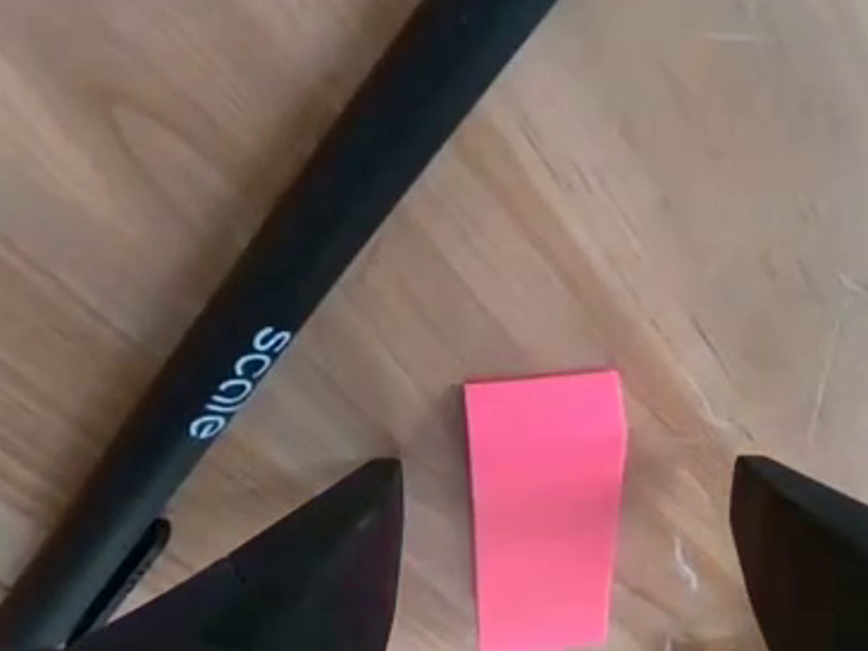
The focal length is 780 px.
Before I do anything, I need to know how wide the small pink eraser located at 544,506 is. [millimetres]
22 mm
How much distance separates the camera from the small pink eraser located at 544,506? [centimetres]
11.4 cm
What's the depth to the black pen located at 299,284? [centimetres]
8.3 cm
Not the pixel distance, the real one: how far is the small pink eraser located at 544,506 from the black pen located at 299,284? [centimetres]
5.1 cm
